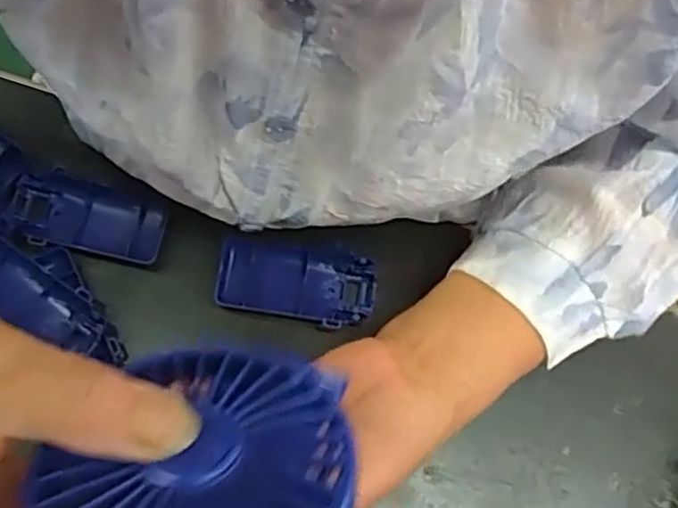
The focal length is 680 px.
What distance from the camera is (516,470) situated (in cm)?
40.5

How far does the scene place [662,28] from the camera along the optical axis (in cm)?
23.5

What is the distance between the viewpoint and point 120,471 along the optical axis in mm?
175

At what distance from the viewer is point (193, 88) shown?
0.304m

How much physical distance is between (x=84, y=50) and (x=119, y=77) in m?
0.019

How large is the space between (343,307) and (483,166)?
156 mm

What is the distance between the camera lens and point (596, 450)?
1.359 ft

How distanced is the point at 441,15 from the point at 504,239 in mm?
142

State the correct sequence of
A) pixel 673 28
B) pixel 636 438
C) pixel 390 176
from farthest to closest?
pixel 636 438, pixel 390 176, pixel 673 28

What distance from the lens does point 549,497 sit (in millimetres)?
400

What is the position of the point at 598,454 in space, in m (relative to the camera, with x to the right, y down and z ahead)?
(0.153, 0.120, 0.413)

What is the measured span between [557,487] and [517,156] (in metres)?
0.216

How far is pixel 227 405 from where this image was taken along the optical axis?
19.4 cm

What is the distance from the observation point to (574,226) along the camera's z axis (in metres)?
0.347

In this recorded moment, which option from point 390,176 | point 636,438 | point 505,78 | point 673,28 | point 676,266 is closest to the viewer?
point 673,28

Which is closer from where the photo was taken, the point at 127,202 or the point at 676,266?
the point at 676,266

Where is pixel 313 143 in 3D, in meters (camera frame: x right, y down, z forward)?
(-0.013, -0.052, 0.323)

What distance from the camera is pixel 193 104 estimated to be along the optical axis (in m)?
0.309

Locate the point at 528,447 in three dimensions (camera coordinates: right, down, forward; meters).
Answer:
(0.112, 0.116, 0.411)

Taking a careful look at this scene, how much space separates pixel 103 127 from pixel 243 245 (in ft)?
0.392

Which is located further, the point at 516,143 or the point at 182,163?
the point at 182,163

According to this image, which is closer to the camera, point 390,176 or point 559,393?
point 390,176

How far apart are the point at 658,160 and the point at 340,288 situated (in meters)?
0.185
